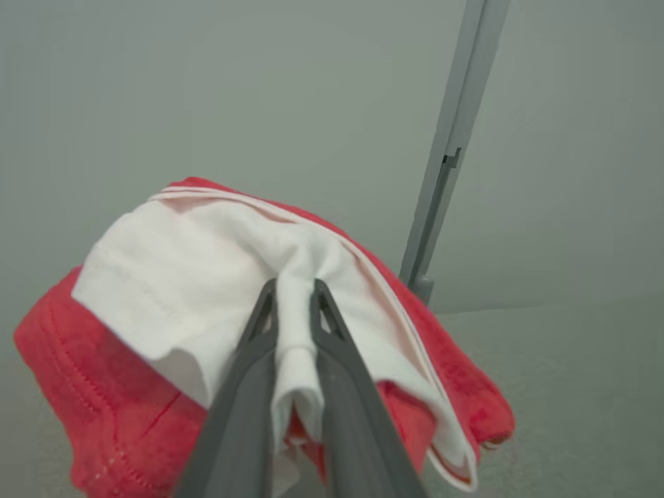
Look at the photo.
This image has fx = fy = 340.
What distance is the surface at 14,178 from the camera at? Roughly is fine.
Answer:
15 inches
Find which of the surface at 1,396 and the surface at 117,74 lies farther from the camera.
Answer:
the surface at 117,74
How far off is the surface at 21,69 from whoever took this picture? Roughly is fine.
Answer:
13 inches
Looking at this photo, what's the depth of the surface at 647,429? Roughly is fine.
Answer:
12 inches
what is distance of the surface at 586,396 to the camera
Roughly is fine.
Answer:
13 inches
the depth at the surface at 35,70? Roughly is fine.
Answer:
13 inches
